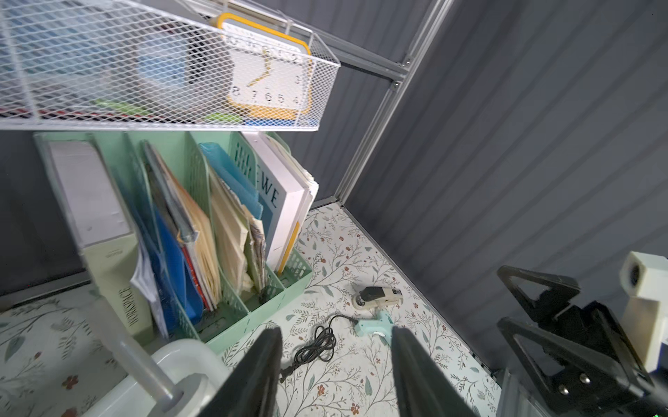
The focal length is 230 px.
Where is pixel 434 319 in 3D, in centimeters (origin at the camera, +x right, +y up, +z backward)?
(29.6, -30.5, -68.6)

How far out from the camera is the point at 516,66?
523mm

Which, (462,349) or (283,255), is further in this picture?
(462,349)

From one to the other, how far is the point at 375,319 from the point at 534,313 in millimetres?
363

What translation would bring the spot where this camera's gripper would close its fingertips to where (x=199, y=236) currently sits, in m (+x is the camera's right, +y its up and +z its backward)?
(-0.169, 0.017, -0.199)

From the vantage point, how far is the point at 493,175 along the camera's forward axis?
1.948ft

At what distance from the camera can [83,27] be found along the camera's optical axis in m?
0.177

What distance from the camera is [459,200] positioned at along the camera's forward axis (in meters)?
0.661

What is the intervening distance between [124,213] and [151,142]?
15.3 cm

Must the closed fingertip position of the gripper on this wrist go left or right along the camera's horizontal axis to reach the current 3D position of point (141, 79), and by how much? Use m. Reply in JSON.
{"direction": "left", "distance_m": 0.177}

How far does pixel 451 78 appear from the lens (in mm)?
612

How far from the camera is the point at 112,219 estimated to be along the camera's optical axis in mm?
238

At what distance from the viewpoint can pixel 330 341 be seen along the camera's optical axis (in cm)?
51.3

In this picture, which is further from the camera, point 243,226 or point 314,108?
point 314,108

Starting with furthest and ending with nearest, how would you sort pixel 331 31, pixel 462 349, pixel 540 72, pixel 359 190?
pixel 359 190, pixel 462 349, pixel 540 72, pixel 331 31

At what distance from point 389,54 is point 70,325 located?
32.29 inches

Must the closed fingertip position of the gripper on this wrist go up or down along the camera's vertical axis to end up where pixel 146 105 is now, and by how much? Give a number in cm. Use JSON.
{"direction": "up", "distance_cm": 14.5}

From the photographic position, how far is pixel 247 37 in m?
0.257

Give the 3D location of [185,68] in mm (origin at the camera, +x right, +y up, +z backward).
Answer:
(-148, 131, -234)

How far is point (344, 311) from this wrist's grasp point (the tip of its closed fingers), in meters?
0.523

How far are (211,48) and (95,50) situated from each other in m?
0.090

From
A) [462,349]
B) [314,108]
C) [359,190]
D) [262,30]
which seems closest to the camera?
[262,30]

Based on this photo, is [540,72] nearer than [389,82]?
Yes

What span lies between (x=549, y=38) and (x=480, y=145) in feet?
0.736

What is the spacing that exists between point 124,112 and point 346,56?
16.00 inches

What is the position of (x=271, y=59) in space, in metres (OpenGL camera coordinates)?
(-0.079, 0.176, -0.295)

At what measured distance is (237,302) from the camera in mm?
423
